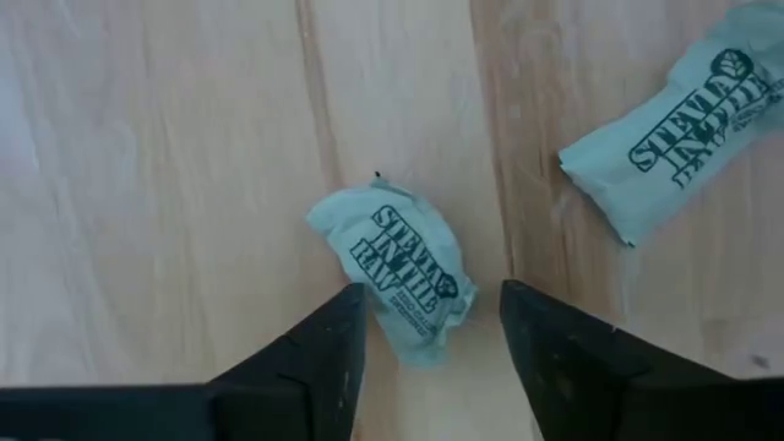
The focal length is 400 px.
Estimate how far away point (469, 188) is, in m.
0.10
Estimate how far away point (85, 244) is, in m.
0.12
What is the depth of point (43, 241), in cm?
12.5
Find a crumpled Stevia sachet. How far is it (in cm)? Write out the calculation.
Pixel: (398, 266)
Edge pixels: (354, 188), (448, 329)
Apparent size = √((448 − 354)² + (329 − 188)²) = 169 px
Actual size ≈ 4.5 cm
Depth = focal length × actual size ÷ apparent size = 400 × 4.5 ÷ 169 = 10.7 cm
